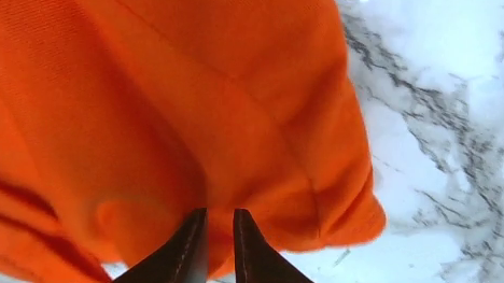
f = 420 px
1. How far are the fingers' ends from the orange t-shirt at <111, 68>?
Approximately 6.2 cm.
